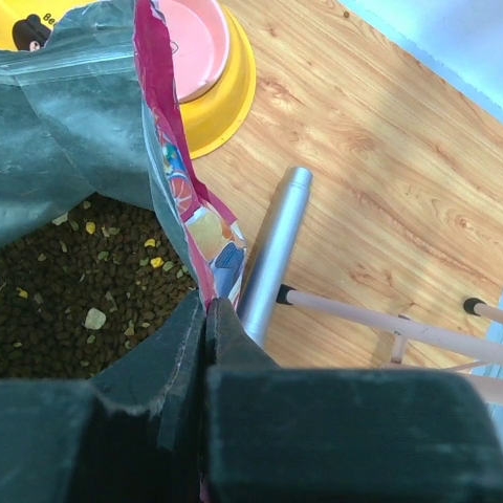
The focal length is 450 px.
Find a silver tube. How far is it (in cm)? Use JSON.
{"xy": [271, 248], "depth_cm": 44.4}
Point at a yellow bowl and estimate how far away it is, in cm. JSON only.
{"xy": [213, 114], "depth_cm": 44.4}
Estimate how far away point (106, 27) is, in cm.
15.9
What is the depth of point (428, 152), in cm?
53.8
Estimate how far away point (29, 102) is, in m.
0.185
